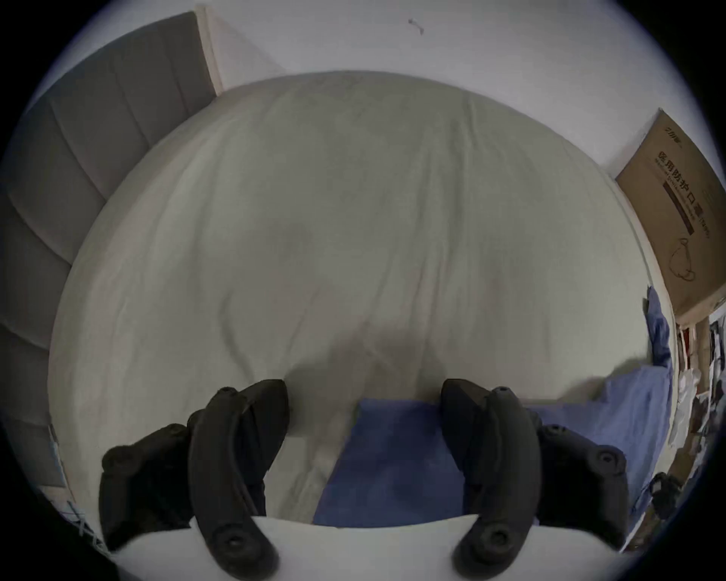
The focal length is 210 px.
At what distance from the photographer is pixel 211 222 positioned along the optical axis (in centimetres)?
13.7

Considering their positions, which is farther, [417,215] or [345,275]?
[417,215]

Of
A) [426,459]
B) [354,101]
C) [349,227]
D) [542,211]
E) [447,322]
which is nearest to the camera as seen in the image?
[426,459]

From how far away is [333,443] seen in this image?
8.6 centimetres

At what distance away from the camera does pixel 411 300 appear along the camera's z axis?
0.118 m

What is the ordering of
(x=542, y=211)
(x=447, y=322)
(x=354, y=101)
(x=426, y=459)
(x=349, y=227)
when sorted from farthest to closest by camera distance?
(x=354, y=101) > (x=542, y=211) > (x=349, y=227) > (x=447, y=322) > (x=426, y=459)

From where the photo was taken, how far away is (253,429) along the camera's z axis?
0.213ft

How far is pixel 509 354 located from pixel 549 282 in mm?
77

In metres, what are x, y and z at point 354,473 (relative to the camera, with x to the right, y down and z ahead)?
(-0.004, 0.088, 0.080)

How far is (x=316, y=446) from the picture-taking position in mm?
85

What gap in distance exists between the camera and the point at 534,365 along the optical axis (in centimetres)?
10.3

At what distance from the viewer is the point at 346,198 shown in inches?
5.81

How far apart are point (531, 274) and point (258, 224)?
0.670 feet

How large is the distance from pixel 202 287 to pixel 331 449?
0.403 feet

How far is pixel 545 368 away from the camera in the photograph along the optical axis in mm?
102

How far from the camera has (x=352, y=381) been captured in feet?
0.326

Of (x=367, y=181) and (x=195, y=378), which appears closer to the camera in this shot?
(x=195, y=378)

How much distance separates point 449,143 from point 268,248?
0.223 meters

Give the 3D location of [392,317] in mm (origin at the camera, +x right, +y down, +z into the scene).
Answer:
(16, 14, 113)

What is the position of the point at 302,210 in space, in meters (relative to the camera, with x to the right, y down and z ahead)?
(-0.043, -0.057, 0.141)

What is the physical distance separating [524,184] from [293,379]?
0.283 m

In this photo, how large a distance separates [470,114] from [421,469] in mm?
458

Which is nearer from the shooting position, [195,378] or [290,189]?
[195,378]
